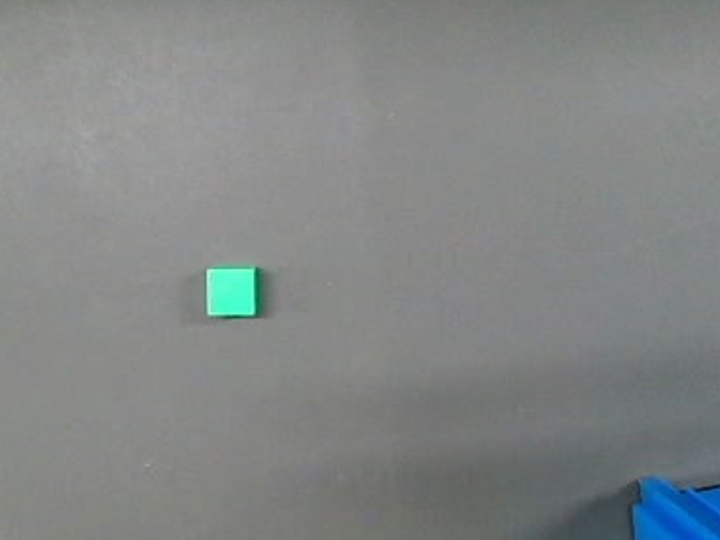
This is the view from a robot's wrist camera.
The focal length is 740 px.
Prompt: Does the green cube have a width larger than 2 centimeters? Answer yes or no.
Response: yes

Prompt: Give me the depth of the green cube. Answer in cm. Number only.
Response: 57.6

